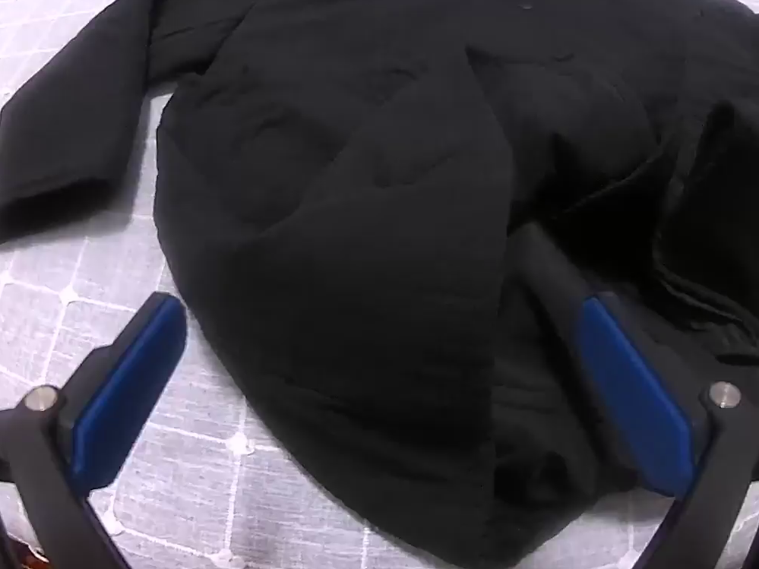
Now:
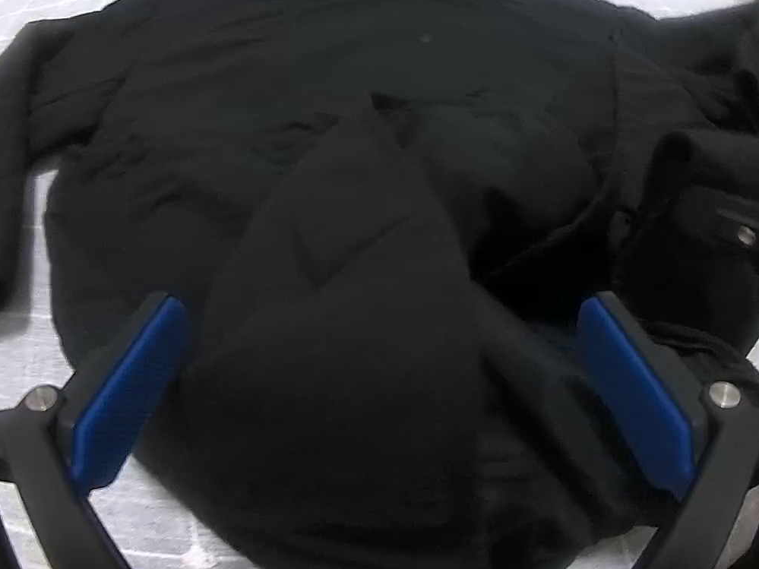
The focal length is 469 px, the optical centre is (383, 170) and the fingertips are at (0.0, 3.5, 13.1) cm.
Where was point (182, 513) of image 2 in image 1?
[235, 399]
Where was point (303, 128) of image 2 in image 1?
[403, 73]
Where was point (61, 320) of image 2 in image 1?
[160, 221]
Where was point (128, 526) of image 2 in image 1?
[183, 407]
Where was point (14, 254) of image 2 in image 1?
[123, 161]
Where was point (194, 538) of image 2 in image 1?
[240, 425]
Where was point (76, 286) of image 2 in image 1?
[179, 191]
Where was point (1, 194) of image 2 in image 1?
[117, 111]
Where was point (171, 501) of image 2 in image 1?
[227, 387]
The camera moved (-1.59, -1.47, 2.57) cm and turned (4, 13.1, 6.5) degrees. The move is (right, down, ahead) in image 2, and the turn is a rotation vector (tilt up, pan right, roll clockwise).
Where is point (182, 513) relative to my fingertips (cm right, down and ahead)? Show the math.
Same point in image 1: (235, 399)
Lens distortion: too large to triangulate
Estimated depth ≈ 15.4 cm
Right of the camera ≈ -9.0 cm
Down from the camera ≈ 15.5 cm
From the fingertips = (right, down, depth) - fingertips = (-9.0, 15.5, 15.4) - (0.0, 3.5, 13.1) = (-9.0, 12.0, 2.3) cm
Is that point where the fingertips would close? no
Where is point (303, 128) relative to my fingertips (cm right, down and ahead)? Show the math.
Same point in image 1: (403, 73)
Lens distortion: too large to triangulate
Estimated depth ≈ 32.0 cm
Right of the camera = (x - centre x) · depth / focal length = (303 - 383) · 32.0 / 469 = -5.5 cm
Down from the camera = (y - centre y) · depth / focal length = (128 - 170) · 32.0 / 469 = -2.9 cm
From the fingertips = (right, down, depth) - fingertips = (-5.5, -2.9, 32.0) - (0.0, 3.5, 13.1) = (-5.5, -6.4, 18.9) cm
Is that point where the fingertips would close? no
